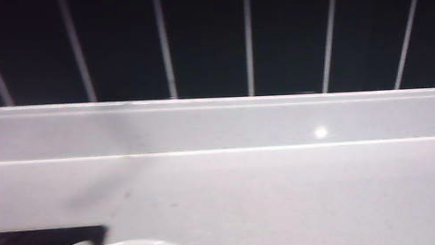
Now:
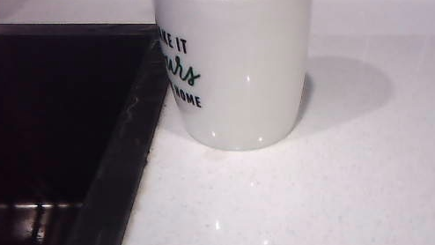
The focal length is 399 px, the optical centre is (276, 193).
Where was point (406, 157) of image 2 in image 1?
out of view
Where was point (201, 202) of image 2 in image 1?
out of view
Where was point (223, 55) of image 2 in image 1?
out of view
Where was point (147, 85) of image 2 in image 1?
out of view
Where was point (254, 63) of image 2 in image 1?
out of view
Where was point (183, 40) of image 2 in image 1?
out of view
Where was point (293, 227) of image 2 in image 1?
out of view
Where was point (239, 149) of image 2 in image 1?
out of view
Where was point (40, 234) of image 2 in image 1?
out of view
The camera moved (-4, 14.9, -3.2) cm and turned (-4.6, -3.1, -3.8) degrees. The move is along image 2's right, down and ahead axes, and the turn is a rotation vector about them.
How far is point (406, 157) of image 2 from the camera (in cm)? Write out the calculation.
Same point in image 1: out of view, so can't triangulate
Depth by eye ≈ 24.7 cm
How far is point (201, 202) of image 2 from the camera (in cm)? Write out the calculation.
Same point in image 1: out of view, so can't triangulate
Depth by eye ≈ 21.7 cm
